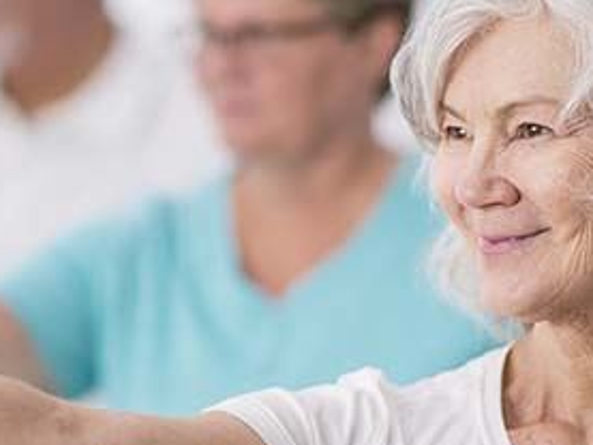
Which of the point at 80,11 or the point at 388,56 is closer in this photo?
the point at 388,56

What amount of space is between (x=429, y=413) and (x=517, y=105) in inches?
9.1

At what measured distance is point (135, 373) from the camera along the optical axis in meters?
3.25

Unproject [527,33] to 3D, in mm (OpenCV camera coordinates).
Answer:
(142, -116, 2204)

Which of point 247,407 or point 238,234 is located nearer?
point 247,407

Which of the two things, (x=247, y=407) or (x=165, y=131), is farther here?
(x=165, y=131)

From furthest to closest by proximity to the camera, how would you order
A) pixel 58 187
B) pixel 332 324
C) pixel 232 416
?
1. pixel 58 187
2. pixel 332 324
3. pixel 232 416

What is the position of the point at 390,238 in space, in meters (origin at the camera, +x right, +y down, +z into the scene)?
(0.08, 0.01, 3.21)

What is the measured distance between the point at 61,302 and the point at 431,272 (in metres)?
0.74

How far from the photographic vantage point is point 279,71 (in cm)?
336

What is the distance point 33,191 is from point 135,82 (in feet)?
0.59

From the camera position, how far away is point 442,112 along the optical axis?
2302mm

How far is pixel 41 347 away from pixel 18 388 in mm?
1209

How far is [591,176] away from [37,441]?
415 millimetres

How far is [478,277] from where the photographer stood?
2364mm

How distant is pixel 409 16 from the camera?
11.6 feet

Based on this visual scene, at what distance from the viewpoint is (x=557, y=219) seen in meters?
2.21

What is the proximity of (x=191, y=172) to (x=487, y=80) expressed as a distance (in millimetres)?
1877

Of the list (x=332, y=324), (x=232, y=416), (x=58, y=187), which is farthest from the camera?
(x=58, y=187)

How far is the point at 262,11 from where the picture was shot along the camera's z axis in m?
3.37

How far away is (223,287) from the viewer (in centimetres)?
325

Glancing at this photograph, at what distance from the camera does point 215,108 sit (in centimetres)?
347

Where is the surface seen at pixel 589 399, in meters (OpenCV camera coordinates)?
(0.19, 0.11, 2.34)
